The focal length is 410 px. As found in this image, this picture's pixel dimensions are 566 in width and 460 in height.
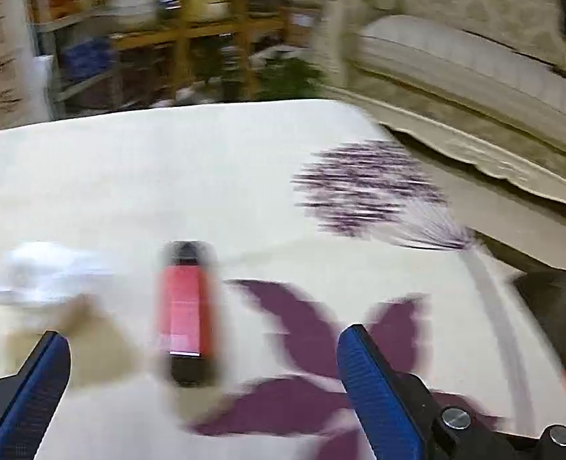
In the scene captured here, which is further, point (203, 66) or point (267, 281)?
point (203, 66)

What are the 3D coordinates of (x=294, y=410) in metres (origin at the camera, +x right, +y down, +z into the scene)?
(0.007, 0.073, 0.156)

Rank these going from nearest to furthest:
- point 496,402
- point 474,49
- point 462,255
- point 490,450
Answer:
1. point 490,450
2. point 496,402
3. point 462,255
4. point 474,49

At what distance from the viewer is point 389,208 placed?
0.261 metres

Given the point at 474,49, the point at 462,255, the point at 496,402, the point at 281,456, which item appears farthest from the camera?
the point at 474,49

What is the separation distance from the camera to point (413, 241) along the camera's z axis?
0.785 ft

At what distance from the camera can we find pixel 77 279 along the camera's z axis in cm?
15.3

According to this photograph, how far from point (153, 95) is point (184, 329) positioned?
1.363 metres

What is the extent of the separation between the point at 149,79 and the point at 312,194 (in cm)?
126.6

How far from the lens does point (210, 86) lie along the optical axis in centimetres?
127.3

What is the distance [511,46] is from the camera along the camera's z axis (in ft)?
5.154

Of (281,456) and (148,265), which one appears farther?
(148,265)

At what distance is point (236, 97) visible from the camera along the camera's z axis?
135.0cm

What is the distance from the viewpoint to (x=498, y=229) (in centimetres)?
130.2

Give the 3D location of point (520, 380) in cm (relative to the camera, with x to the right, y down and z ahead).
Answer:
(12.4, 7.3, 17.2)

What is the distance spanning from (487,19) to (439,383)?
198.0cm

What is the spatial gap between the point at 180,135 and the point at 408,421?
0.280 meters

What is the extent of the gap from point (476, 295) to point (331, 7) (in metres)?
1.439

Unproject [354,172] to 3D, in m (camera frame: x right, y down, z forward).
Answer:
(0.052, -0.041, 0.289)

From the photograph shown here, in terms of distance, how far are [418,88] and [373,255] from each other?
1361 millimetres

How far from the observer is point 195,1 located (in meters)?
1.011

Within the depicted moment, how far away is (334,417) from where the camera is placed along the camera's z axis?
156 millimetres
